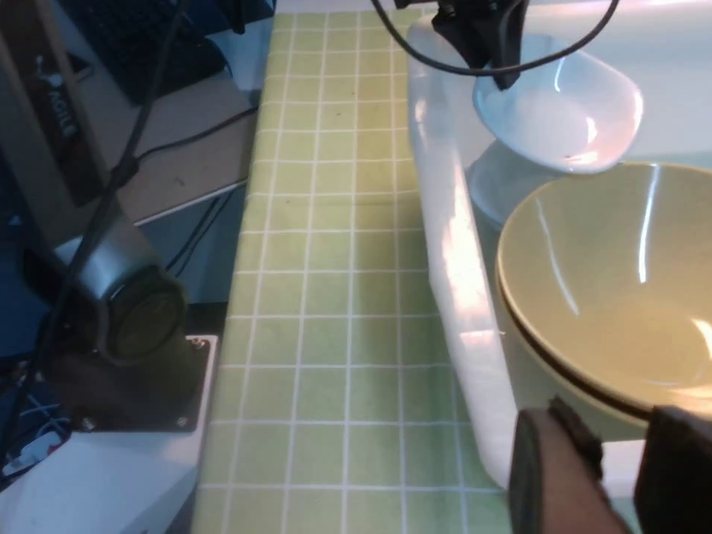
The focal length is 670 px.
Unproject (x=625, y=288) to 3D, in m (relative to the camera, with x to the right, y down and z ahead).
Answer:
(0.200, 0.016, 0.501)

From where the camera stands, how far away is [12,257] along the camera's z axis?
1548 mm

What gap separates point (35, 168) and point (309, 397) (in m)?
0.245

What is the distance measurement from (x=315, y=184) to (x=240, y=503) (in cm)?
30.3

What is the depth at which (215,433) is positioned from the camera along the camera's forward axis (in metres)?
0.474

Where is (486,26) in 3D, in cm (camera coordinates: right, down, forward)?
(8.8, -16.3, 46.0)

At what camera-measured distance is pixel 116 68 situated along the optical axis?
0.986 metres

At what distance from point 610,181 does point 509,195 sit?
8.0 centimetres

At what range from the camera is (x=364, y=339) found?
1.692 feet

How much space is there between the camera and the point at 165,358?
1.488ft

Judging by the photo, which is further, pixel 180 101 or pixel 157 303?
pixel 180 101

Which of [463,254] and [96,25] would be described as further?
[96,25]

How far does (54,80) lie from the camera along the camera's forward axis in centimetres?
31.8

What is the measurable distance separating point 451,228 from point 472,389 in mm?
114

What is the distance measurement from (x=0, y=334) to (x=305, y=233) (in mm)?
1083

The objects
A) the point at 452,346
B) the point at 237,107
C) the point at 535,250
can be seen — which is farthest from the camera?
the point at 237,107

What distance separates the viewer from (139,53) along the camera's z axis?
100.4 centimetres

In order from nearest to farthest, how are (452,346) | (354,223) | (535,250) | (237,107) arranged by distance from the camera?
(452,346) < (535,250) < (354,223) < (237,107)

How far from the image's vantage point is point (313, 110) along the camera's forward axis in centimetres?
70.4

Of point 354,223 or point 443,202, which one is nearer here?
point 443,202

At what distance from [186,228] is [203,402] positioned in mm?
411

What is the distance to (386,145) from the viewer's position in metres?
0.659

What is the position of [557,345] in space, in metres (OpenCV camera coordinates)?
(0.133, 0.052, 0.444)
